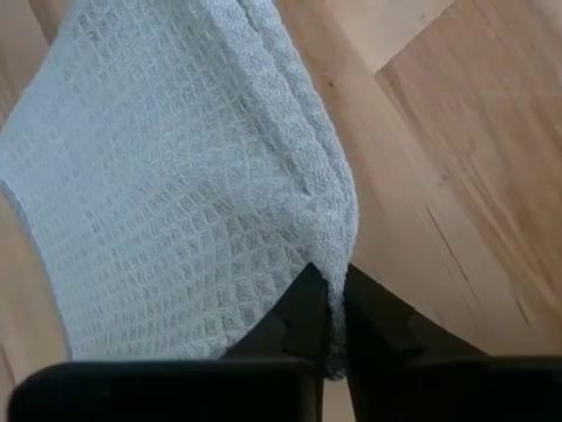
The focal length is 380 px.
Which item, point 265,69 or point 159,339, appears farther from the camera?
point 159,339

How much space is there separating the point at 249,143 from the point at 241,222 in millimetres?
24

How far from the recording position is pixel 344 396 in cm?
11.9

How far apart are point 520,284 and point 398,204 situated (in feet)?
0.112

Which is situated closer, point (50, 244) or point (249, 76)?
point (249, 76)

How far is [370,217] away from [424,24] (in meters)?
0.051

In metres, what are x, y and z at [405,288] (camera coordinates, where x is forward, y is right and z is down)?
(0.103, 0.034, 0.021)

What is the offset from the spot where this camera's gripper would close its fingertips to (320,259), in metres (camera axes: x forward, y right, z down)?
(-0.008, -0.004, -0.006)

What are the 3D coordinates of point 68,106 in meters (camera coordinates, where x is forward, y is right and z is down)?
(0.176, -0.097, -0.048)

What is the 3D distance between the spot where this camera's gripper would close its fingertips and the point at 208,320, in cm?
5.0

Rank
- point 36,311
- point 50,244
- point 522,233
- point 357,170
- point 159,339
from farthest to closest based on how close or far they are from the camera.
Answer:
point 36,311 → point 50,244 → point 159,339 → point 357,170 → point 522,233

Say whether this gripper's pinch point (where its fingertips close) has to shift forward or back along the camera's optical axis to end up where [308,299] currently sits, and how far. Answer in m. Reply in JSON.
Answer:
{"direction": "back", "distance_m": 0.029}

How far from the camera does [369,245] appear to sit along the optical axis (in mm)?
108

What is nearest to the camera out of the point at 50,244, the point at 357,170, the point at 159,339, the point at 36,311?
the point at 357,170

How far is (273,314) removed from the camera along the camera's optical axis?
7.3cm

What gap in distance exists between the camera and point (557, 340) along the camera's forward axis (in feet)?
0.270

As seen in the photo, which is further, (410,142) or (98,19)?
(98,19)

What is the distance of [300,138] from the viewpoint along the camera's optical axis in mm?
108

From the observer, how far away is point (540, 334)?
8.4cm

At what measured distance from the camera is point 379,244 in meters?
0.106

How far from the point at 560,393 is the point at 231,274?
10.1 cm

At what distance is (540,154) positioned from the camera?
8.1 cm

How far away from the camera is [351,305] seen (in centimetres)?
8.1

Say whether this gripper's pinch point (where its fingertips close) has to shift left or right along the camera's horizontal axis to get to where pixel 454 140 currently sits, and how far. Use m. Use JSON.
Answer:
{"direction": "right", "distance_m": 0.028}

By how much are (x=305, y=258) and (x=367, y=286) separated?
24 millimetres

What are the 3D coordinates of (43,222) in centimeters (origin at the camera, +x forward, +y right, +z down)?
(20.1, -12.4, 0.6)

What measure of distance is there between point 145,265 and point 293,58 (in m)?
0.098
